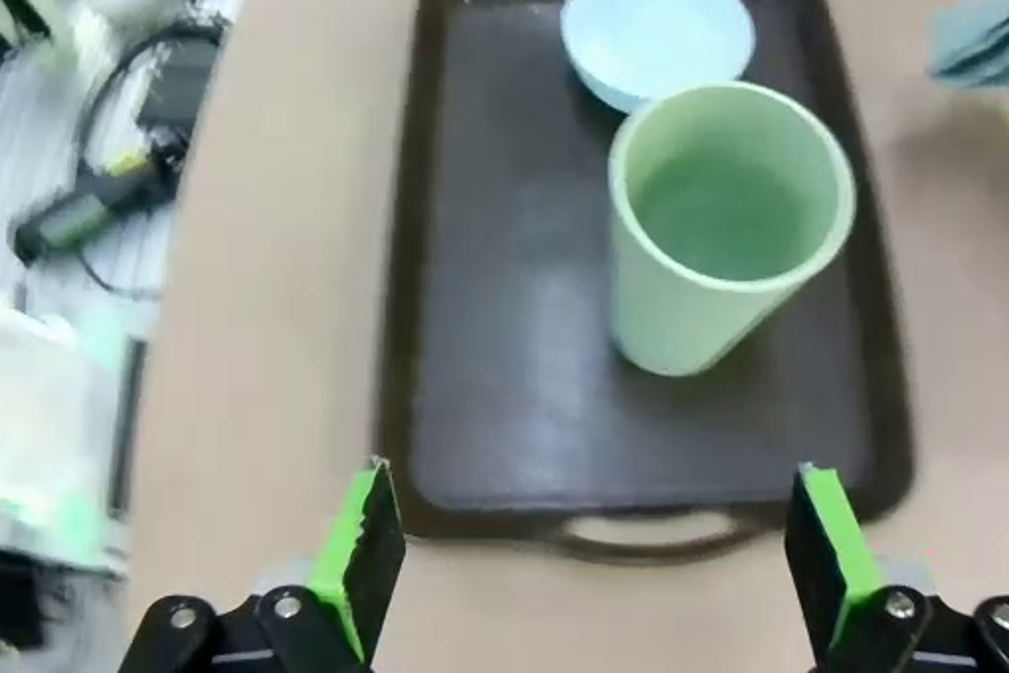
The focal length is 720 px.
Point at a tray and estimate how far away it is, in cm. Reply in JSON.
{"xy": [521, 430], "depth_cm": 37.2}
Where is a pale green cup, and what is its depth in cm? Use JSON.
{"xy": [731, 183], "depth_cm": 32.2}
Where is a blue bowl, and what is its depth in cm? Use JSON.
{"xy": [651, 26], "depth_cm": 41.1}
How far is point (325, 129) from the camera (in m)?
0.450
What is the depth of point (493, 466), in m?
0.366
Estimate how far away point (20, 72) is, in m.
0.661
